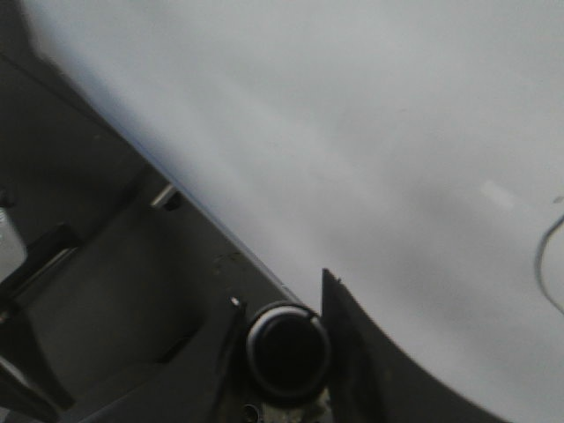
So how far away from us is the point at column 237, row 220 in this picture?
50.5 cm
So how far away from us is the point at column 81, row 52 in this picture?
57.2 cm
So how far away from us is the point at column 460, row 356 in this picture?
32.8 cm
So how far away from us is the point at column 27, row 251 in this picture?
26.3 cm
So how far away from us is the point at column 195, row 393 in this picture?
6.8 cm
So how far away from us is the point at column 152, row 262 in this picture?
126.6 cm
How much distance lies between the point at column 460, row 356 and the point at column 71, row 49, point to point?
58.5 cm
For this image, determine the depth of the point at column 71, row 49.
58.9 cm
